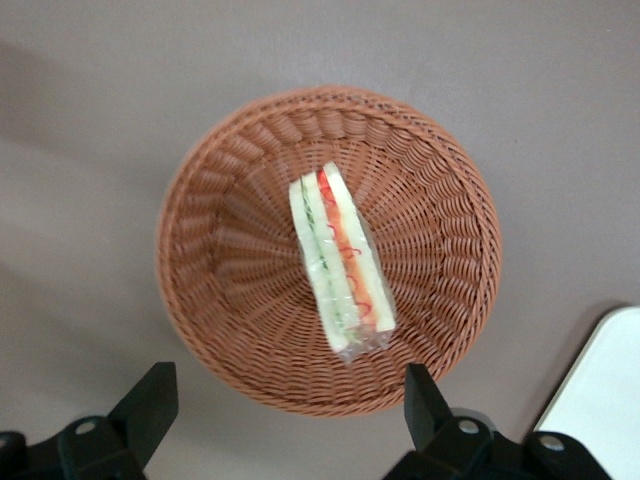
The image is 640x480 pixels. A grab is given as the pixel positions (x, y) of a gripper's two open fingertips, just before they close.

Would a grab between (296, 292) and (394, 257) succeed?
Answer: Yes

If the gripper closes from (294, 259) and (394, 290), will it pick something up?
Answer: No

